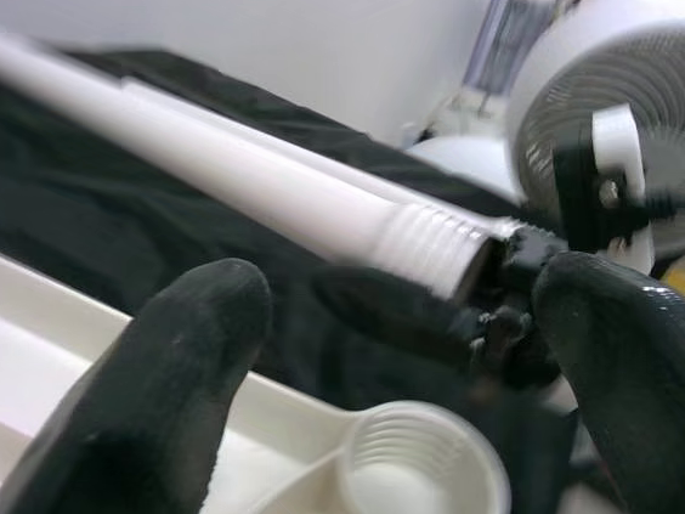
What's the distance from my viewpoint to point column 584, row 272?
A) 170 millimetres
B) 83 millimetres
C) 41 millimetres
B
How far does the camera sit from point column 609, row 244?
A) 348 millimetres
B) 165 millimetres
B
Give me the depth of point column 203, row 339.
A) 70 millimetres
B) 729 millimetres
C) 154 millimetres
D) 334 millimetres
A
